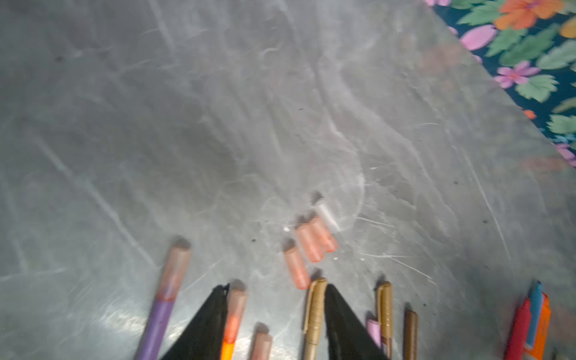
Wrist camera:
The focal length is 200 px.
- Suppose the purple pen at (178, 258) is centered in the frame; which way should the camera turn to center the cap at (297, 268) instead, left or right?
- right
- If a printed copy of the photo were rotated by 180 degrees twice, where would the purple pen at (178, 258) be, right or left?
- left
